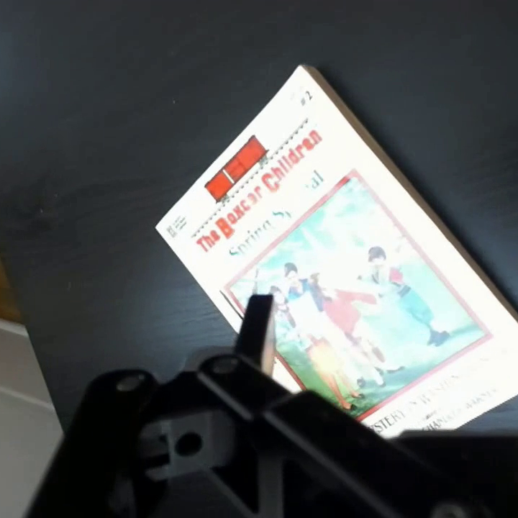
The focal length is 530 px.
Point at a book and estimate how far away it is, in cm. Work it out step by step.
Position in the image: (347, 265)
Edges: (231, 145), (462, 425)
Apparent size = √((462 - 231)² + (425 - 145)²) = 363 px
True size ≈ 19.3 cm
Distance from the camera = focal length · true size / apparent size = 530 · 19.3 / 363 = 28.2 cm
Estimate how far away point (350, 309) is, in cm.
28.4
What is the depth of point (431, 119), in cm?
25.9
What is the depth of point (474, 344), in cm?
26.6
